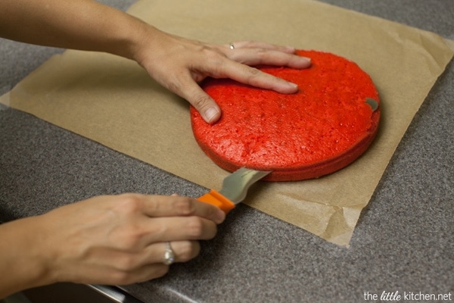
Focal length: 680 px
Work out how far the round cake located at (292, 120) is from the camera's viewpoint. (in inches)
29 in

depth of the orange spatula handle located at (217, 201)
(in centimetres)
65 cm

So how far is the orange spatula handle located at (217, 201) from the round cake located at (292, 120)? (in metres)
0.14 m

